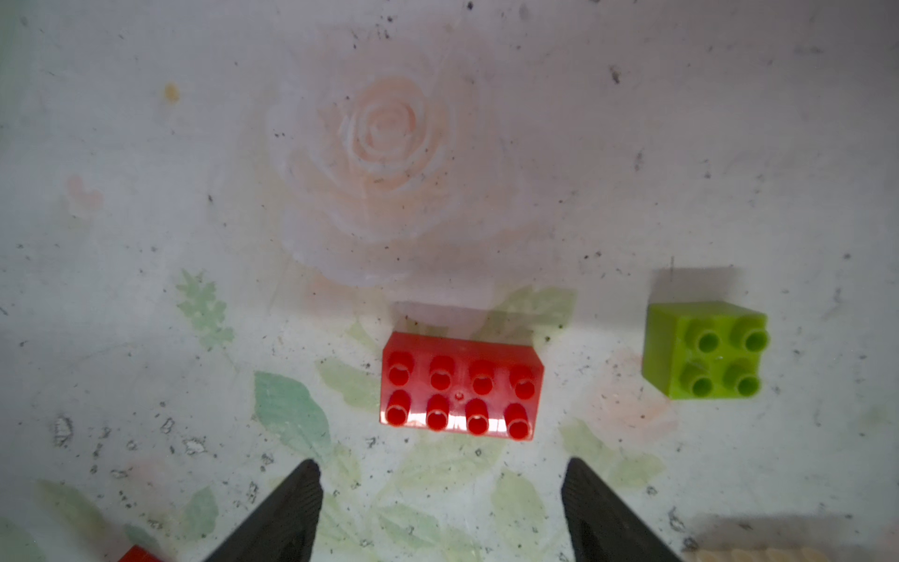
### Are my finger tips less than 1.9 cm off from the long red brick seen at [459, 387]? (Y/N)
N

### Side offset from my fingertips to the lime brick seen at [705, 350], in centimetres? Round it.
Right by 10 cm

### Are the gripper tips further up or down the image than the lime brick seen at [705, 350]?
Down

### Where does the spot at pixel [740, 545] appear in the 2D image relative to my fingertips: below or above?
Below

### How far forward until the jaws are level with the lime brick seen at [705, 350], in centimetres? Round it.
3 cm

